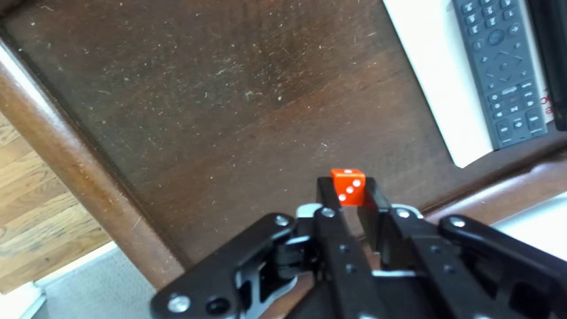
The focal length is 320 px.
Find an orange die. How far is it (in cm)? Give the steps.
Position in the image: (349, 188)
Opposite edges: (348, 169), (348, 205)
Size in the image = 205 - 169 = 36 px
Actual size ≈ 1.8 cm
Depth = focal length × actual size / size in the image = 320 × 1.8 / 36 = 16.0 cm
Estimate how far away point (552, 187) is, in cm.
33.3
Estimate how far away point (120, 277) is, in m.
1.197
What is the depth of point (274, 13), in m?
0.290
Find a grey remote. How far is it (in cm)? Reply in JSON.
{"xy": [500, 74], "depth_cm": 28.5}
